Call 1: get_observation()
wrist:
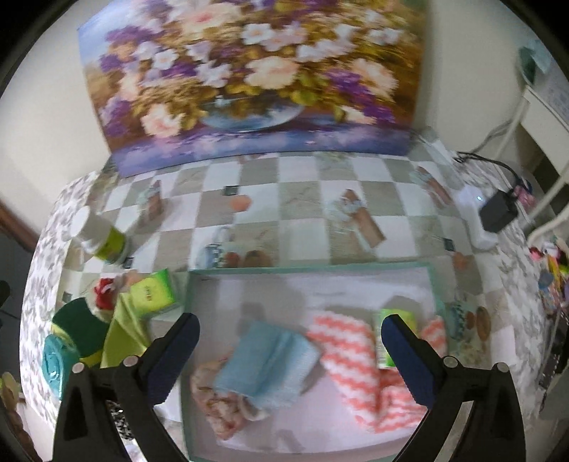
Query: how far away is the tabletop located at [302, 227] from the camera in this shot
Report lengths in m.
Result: 0.280m, roughly.
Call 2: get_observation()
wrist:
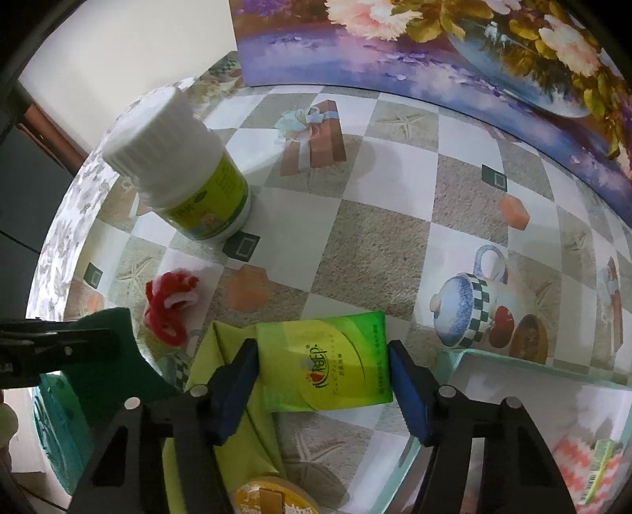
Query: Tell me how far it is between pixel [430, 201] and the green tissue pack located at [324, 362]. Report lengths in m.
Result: ~0.122m
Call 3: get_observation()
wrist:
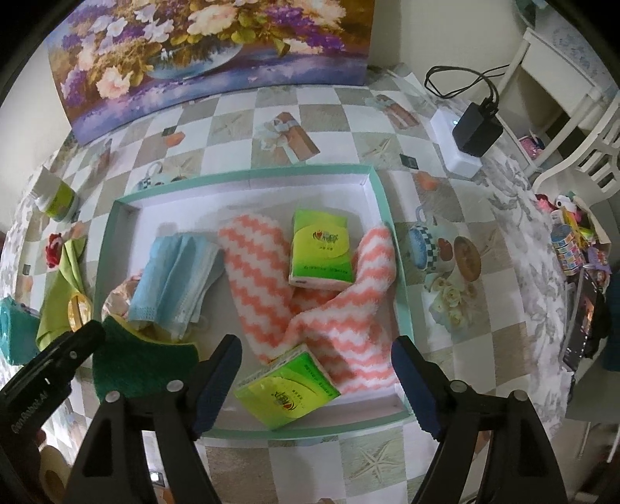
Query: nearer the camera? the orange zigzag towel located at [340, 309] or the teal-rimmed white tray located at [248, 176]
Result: Closer: the orange zigzag towel
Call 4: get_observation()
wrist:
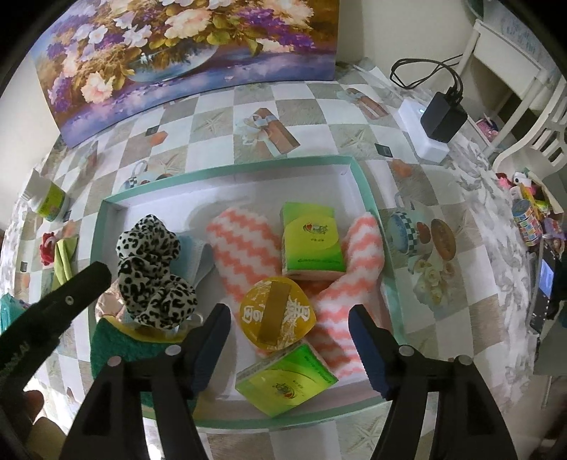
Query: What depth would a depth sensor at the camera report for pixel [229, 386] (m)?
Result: It's roughly 0.157m from the lens.
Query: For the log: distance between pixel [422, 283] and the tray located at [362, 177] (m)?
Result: Somewhere around 0.124m.
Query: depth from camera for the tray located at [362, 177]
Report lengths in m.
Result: Estimated at 0.194m.
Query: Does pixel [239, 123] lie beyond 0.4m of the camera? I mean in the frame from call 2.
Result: no
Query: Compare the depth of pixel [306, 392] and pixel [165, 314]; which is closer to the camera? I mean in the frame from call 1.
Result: Pixel [306, 392], by the look of it.
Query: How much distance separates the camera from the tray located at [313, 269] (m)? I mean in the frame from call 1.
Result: Around 0.233m.
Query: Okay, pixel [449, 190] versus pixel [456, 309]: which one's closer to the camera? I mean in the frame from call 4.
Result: Pixel [456, 309] is closer to the camera.
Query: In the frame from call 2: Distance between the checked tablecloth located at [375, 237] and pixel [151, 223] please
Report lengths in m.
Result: Looks like 0.188m.
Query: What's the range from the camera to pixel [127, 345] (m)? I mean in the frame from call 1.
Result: 0.210m, roughly.
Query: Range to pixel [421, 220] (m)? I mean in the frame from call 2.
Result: Looks like 0.144m.
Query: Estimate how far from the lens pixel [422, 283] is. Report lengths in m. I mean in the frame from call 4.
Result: 0.192m from the camera.
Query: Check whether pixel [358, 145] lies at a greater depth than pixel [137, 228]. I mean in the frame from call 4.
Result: yes
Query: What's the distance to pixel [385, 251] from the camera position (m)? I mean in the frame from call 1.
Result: It's about 0.261m away.
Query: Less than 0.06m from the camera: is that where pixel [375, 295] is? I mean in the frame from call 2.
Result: no
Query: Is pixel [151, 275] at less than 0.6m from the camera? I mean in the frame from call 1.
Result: yes
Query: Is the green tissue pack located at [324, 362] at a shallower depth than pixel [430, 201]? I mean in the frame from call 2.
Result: yes
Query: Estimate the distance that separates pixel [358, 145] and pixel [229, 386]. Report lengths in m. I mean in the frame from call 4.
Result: It comes to 0.297m.
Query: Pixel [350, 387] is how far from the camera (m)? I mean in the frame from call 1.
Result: Around 0.169m.
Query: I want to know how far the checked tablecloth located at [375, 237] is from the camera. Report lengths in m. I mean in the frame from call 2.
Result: Close to 0.145m.
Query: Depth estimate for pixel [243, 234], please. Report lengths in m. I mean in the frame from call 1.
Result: Pixel [243, 234] sits about 0.280m away.
